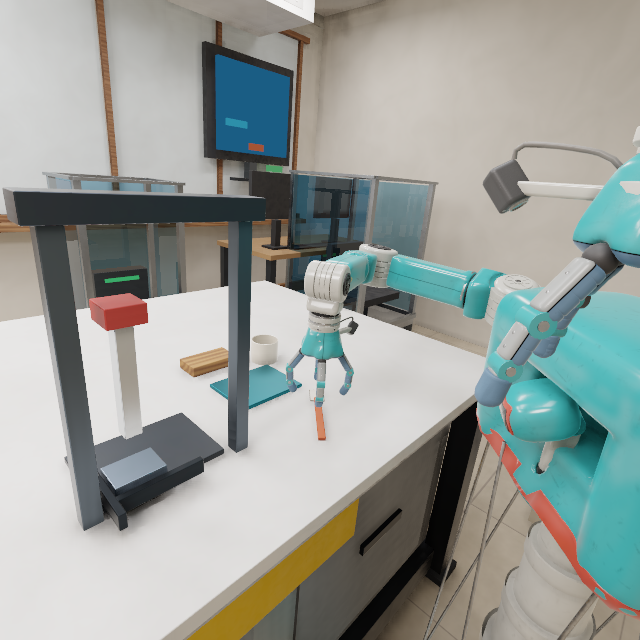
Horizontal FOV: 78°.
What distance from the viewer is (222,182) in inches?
150.49

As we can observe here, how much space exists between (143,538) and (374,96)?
430.6cm

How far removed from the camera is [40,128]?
107.72 inches

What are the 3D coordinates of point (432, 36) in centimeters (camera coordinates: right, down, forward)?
(98.2, -247.4, 345.1)

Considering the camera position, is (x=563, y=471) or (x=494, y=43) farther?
(x=494, y=43)

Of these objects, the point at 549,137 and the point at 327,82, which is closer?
the point at 549,137

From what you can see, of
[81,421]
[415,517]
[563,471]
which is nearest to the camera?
[81,421]

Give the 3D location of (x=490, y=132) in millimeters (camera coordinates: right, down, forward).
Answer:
(1414, -1555, 3280)

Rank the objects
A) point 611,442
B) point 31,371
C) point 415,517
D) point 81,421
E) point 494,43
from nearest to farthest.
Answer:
1. point 611,442
2. point 81,421
3. point 31,371
4. point 415,517
5. point 494,43

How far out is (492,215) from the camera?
133.69 inches

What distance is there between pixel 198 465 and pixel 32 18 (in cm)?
332.5

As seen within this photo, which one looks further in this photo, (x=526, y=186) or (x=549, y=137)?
(x=549, y=137)

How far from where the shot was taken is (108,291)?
296.7cm

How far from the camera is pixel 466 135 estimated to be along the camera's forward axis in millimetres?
3416

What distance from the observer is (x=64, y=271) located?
453 mm

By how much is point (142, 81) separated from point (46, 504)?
3.444 m

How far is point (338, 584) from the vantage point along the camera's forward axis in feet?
3.223

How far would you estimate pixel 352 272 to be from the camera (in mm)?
741

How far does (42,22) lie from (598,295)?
11.630 feet

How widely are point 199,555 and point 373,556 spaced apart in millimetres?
722

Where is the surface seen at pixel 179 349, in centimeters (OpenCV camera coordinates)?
(-41.0, 8.6, 115.5)

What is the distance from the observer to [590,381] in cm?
46.8

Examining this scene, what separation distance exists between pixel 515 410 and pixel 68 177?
264.8 cm
